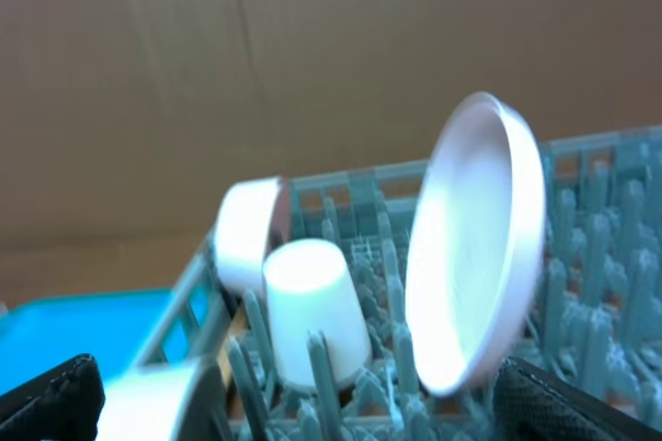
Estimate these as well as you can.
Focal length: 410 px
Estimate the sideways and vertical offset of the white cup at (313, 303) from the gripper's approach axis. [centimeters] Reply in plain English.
Move 1.0 cm to the right and 8.4 cm down.

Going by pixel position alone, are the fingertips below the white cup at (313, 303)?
Yes.

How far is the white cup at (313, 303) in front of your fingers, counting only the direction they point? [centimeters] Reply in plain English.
Close to 15.0 cm.

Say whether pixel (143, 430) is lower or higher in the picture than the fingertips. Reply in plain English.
Pixel (143, 430) is lower in the picture.

